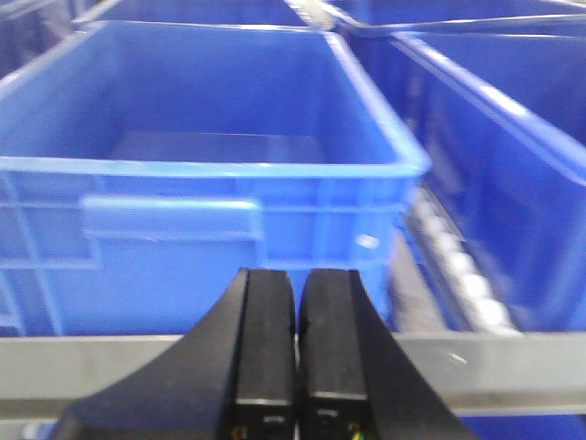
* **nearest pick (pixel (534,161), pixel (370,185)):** pixel (370,185)
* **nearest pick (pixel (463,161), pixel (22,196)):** pixel (22,196)
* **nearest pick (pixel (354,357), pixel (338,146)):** pixel (354,357)
